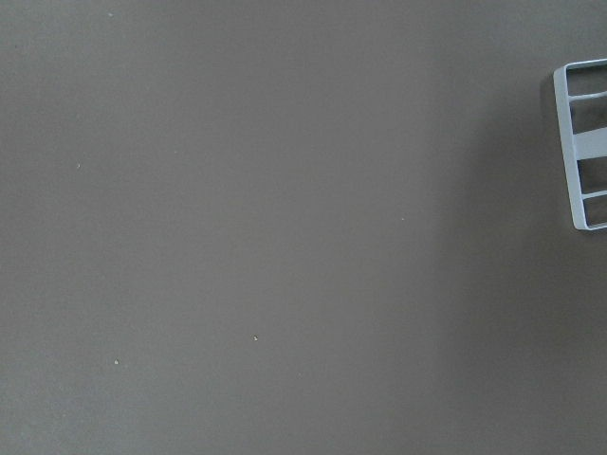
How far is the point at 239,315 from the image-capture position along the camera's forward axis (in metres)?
0.351

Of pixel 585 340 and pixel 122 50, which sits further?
pixel 585 340

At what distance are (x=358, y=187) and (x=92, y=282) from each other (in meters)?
0.221

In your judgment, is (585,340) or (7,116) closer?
(7,116)

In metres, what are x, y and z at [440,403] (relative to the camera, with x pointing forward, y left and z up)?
(0.362, -0.112, -0.142)

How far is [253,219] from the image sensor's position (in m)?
0.348

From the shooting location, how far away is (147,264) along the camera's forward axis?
34.6cm

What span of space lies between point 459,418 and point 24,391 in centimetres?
34.9

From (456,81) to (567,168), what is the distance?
11.9 cm

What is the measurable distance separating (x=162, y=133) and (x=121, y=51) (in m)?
0.070

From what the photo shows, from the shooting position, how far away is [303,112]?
0.348m

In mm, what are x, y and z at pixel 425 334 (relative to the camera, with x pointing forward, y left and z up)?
(360, -99, -85)

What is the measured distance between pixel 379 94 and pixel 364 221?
102 mm

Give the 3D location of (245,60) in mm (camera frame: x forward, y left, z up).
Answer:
(344, 46, 133)

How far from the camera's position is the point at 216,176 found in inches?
13.62

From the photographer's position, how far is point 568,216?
0.363 m

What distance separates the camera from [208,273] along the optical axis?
0.348 m

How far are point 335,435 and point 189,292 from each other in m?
0.166

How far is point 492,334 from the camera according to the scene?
0.363m

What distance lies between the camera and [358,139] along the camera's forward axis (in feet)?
1.150

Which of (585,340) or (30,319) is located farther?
(585,340)
